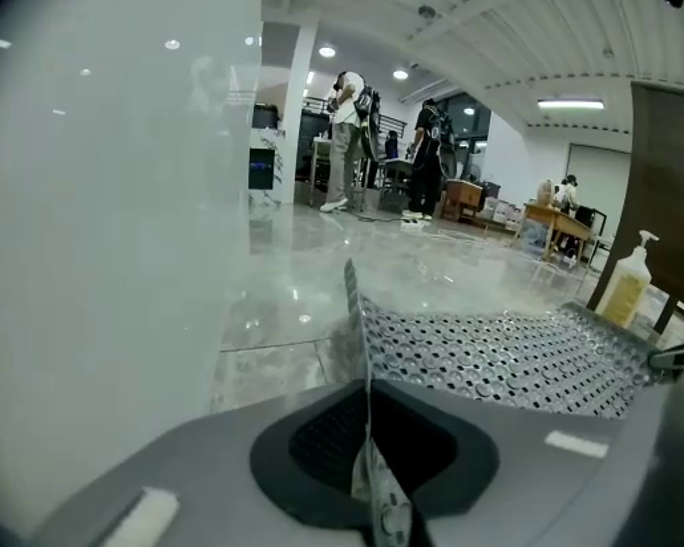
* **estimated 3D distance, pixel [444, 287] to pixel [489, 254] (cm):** 80
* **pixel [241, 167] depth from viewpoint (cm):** 42
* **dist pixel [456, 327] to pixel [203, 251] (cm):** 40
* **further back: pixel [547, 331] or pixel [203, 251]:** pixel [547, 331]
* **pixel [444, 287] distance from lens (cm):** 49
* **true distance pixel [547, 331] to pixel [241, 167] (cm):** 79
